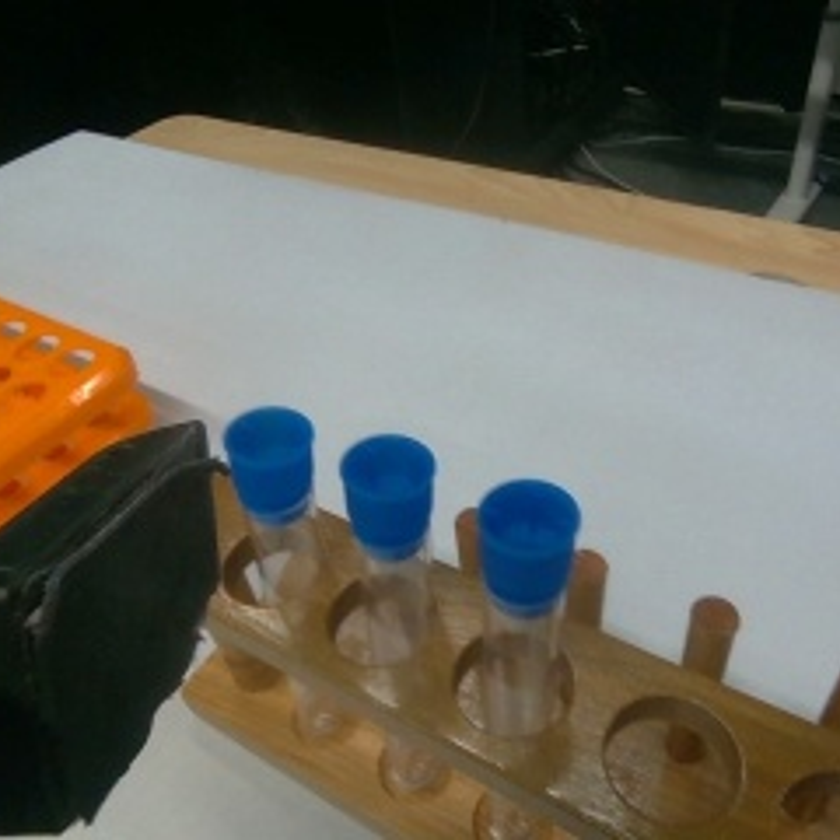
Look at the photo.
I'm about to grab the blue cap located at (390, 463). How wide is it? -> around 0.5 in
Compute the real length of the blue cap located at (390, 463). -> around 0.8 in
